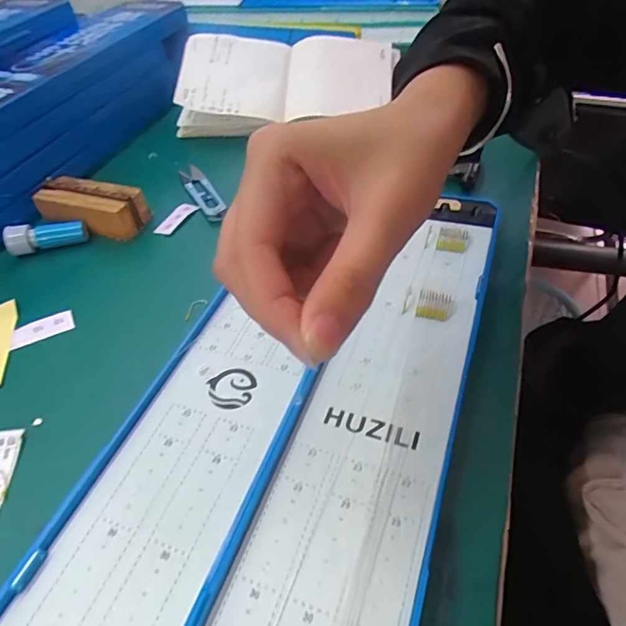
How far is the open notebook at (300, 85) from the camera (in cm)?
53.3
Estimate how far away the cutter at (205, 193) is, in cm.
45.5
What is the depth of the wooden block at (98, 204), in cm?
42.1
